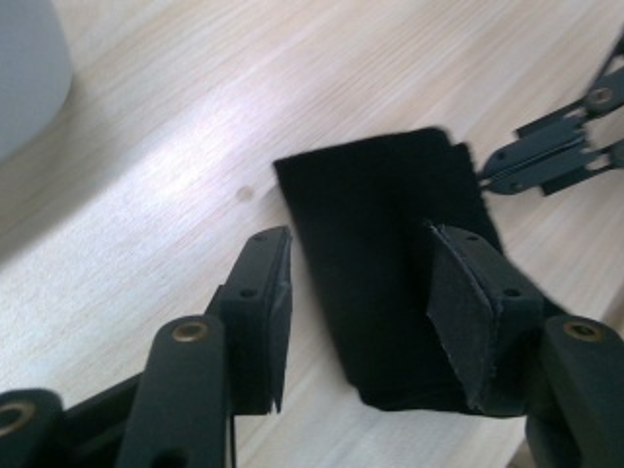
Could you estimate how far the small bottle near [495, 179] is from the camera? I can't see the small bottle here.
